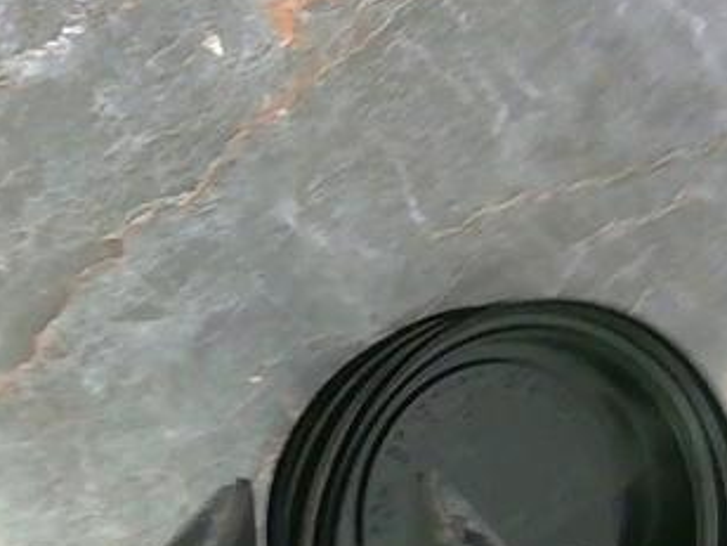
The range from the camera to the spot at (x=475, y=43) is 24.6 cm.
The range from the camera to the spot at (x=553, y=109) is 24.4 cm.
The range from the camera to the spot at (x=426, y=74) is 24.4 cm.
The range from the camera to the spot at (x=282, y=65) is 24.3 cm.
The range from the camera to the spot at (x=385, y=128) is 24.2 cm.
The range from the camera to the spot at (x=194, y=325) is 23.3 cm.
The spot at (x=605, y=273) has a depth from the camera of 23.8 cm.
